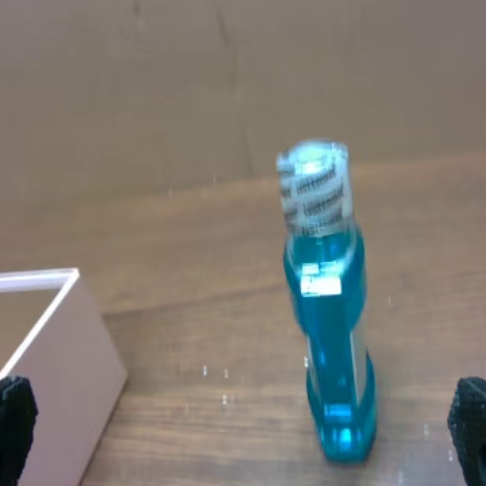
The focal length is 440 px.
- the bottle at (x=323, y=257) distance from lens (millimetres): 188
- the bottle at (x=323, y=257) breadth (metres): 0.032
